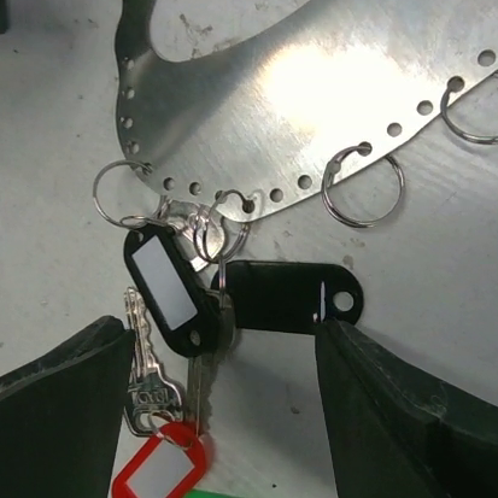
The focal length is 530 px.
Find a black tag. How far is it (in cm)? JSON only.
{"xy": [181, 305], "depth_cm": 17.3}
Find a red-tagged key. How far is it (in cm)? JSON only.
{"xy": [163, 472], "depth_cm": 18.5}
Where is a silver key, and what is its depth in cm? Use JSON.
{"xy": [152, 393], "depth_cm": 18.4}
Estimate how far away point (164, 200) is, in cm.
17.7
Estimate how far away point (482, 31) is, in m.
0.138
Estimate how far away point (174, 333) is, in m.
0.175
